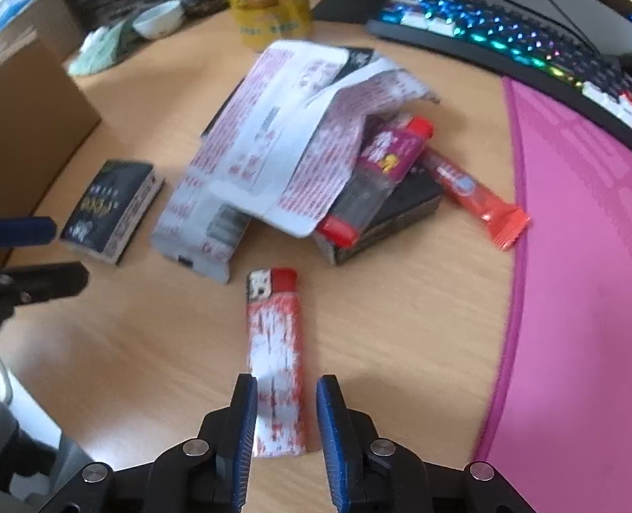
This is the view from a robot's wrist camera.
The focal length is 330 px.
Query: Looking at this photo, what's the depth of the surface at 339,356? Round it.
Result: 5 in.
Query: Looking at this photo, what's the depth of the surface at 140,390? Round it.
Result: 5 in.
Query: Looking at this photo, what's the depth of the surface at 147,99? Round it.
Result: 8 in.
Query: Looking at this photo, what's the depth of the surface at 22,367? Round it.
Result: 5 in.
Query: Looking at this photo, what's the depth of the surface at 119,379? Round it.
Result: 5 in.
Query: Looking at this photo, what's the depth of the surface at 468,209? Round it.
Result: 5 in.
